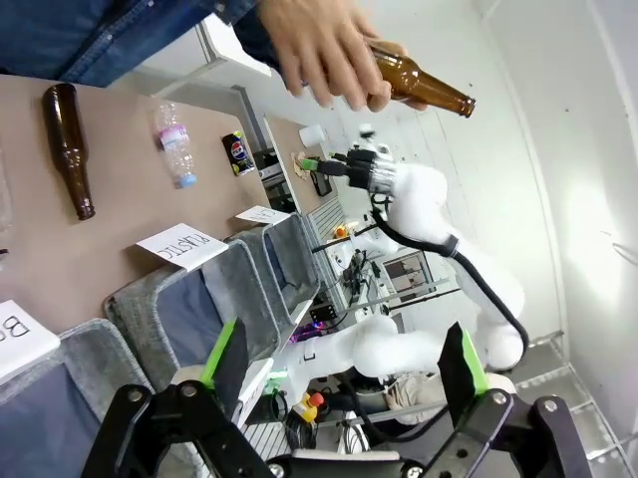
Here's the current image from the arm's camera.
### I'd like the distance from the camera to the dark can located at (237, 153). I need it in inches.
35.4 in

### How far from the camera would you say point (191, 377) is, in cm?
10.9 cm

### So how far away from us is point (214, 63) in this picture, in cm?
129.0 cm

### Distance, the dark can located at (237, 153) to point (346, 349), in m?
0.583 m

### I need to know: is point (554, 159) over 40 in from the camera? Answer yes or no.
Yes

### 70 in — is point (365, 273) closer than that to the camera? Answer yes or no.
No

